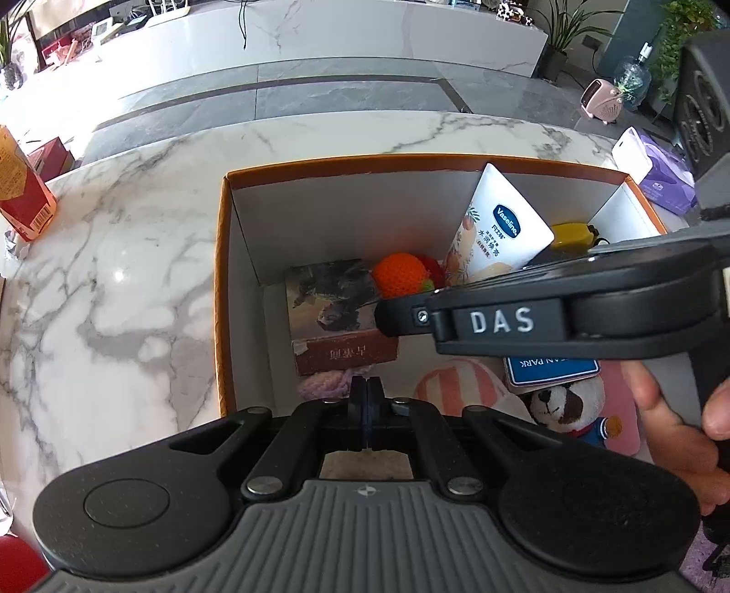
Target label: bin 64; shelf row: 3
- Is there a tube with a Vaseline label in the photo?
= Yes, a white tube with a Vaseline label is in the photo.
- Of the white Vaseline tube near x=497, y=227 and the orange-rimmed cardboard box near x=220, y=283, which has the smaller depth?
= orange-rimmed cardboard box
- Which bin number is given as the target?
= Bin 64
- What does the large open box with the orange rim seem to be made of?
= It seems to be made of cardboard.
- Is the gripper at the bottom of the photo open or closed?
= It looks closed.
